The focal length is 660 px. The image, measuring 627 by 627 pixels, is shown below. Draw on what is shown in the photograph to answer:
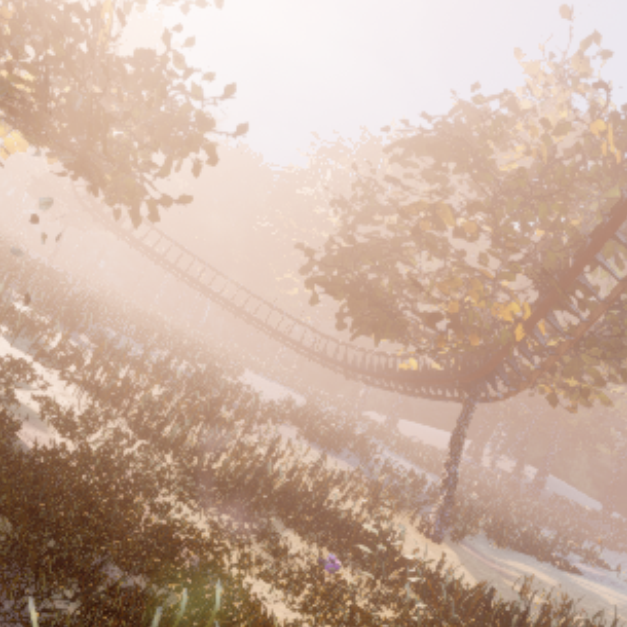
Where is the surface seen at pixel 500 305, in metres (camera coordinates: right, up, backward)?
(6.54, 0.18, -24.90)

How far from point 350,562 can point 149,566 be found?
9.94 meters

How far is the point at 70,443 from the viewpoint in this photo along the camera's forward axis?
15.3m

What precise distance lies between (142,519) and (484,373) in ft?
56.6

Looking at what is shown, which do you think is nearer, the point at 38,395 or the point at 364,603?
the point at 364,603

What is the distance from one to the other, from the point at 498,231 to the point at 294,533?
548 inches

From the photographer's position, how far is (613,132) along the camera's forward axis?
26.0 metres

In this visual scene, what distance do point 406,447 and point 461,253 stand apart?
28.8 metres

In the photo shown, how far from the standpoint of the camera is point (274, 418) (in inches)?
1283

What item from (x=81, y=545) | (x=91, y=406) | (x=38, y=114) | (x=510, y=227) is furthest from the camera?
(x=510, y=227)

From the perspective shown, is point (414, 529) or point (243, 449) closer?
point (243, 449)

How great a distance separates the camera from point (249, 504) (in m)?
19.0

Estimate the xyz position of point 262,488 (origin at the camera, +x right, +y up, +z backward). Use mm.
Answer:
(-1702, -5595, -20519)

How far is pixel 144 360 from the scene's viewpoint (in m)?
30.4

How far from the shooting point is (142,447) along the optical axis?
18532 mm

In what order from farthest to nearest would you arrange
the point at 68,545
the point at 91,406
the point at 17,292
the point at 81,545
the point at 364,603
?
the point at 17,292
the point at 91,406
the point at 364,603
the point at 81,545
the point at 68,545

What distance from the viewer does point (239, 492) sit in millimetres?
18851

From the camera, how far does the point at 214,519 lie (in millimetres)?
16291

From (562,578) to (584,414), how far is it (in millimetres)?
37343

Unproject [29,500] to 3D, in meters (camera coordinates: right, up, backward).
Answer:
(-4.94, -3.27, -10.70)

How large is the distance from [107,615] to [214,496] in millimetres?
8819

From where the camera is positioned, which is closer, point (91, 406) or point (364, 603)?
point (364, 603)

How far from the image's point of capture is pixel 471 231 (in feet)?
81.4
